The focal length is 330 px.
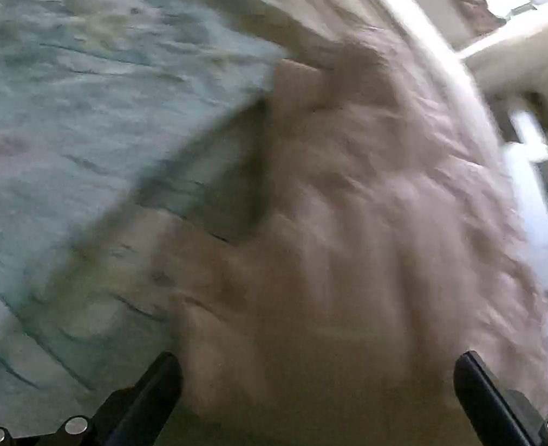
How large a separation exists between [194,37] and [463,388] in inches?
9.41

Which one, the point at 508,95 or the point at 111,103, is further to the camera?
the point at 508,95

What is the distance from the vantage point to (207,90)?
0.187 m

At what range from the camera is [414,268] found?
0.372 feet

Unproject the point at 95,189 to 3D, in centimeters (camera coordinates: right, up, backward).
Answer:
(-7.3, 1.6, -12.2)

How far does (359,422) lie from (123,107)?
0.173 meters

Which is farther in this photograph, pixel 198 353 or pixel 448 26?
pixel 448 26

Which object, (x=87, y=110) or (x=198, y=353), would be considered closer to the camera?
(x=198, y=353)

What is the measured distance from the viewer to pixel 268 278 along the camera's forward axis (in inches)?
4.35

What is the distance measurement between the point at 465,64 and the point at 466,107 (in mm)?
1740

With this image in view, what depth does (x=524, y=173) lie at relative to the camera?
5.467 ft

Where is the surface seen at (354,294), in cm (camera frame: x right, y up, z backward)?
(2.6, -2.3, -10.5)

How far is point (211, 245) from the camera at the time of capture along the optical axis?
0.149 metres

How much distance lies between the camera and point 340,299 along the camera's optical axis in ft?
0.341

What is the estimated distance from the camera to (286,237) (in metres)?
0.115

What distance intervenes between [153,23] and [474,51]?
2595 millimetres

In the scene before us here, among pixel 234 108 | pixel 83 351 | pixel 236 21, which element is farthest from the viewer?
pixel 236 21

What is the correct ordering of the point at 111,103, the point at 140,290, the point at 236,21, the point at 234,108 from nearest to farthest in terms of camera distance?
the point at 140,290, the point at 111,103, the point at 234,108, the point at 236,21

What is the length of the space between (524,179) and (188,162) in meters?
2.189

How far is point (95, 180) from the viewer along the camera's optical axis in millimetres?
124

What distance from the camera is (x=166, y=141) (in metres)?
0.154

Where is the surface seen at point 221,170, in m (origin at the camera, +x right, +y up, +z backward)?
(-0.027, 0.027, -0.169)

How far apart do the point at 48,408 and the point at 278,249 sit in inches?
3.88
